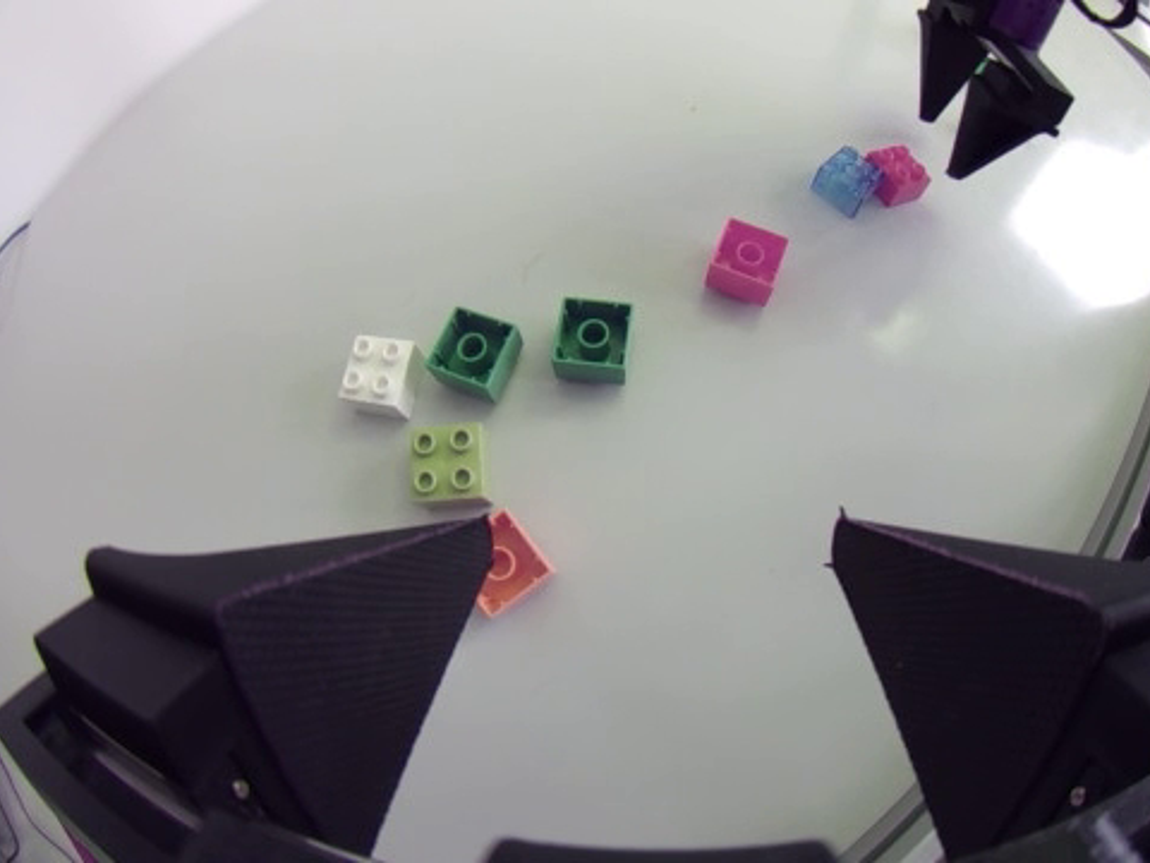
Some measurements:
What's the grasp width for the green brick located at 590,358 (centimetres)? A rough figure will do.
3 cm.
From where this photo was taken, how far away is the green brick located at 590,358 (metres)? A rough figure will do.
0.23 m.
